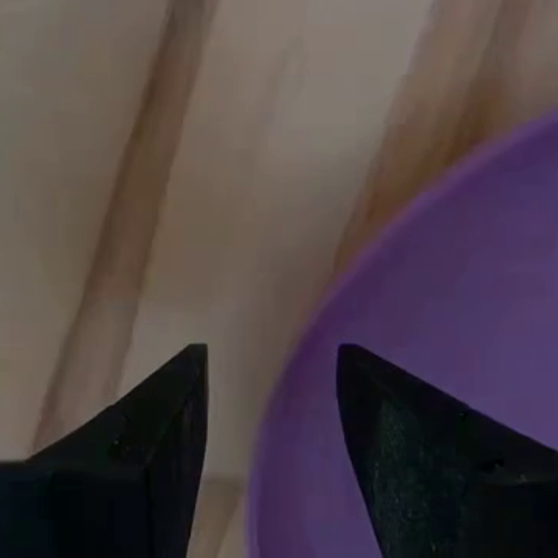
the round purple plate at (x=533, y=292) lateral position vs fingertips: right by 6.2 centimeters
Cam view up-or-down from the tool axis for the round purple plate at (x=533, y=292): up
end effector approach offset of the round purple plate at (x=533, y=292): 1.7 centimeters
